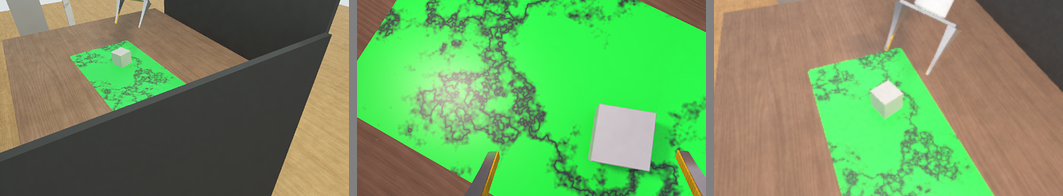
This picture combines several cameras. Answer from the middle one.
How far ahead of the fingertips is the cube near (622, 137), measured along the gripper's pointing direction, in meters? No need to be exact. 0.09 meters
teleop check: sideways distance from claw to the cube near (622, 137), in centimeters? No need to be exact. right 4 centimeters
